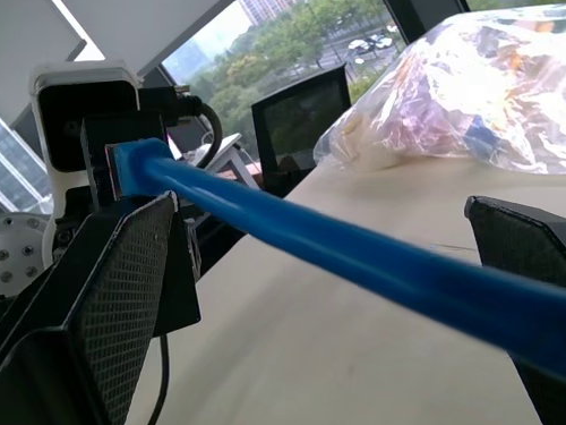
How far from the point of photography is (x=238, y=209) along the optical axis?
0.076 m

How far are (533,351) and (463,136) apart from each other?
379mm

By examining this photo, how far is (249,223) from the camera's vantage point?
7.4cm

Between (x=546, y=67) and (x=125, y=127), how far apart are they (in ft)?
1.252

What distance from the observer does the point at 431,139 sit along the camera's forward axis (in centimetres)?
42.8

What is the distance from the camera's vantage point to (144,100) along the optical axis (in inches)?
8.09

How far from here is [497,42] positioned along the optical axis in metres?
0.447

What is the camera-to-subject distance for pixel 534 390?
2.99 inches

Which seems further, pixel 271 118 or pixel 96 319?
pixel 271 118

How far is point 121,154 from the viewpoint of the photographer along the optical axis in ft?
0.364

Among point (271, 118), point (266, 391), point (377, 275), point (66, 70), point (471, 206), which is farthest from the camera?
point (271, 118)

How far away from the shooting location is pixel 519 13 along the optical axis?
448 mm

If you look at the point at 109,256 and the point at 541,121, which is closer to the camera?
the point at 109,256

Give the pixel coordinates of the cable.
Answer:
(377,262)

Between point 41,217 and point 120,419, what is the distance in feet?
0.701

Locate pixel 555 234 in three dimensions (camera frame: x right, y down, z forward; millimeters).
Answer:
(46, 4, 75)

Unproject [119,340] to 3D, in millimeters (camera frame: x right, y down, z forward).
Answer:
(-26, 20, 71)

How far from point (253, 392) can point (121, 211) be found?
29.8 cm
